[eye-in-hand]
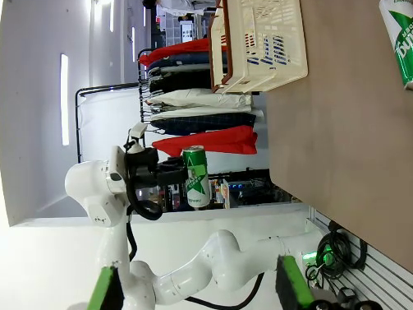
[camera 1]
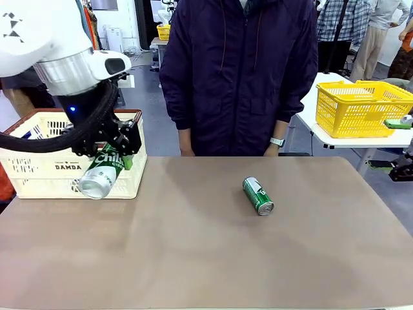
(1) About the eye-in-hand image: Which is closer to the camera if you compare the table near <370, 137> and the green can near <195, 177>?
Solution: table
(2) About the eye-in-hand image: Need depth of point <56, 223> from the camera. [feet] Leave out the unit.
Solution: 6.4
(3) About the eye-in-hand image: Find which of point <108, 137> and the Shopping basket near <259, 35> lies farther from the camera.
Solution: point <108, 137>
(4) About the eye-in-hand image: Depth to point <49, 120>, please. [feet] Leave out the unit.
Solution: 9.4
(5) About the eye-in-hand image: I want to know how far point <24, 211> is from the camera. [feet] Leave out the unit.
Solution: 7.1
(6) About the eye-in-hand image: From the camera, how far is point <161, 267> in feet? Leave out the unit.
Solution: 6.7
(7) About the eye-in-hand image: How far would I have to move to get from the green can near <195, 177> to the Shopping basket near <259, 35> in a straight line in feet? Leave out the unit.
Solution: 1.3
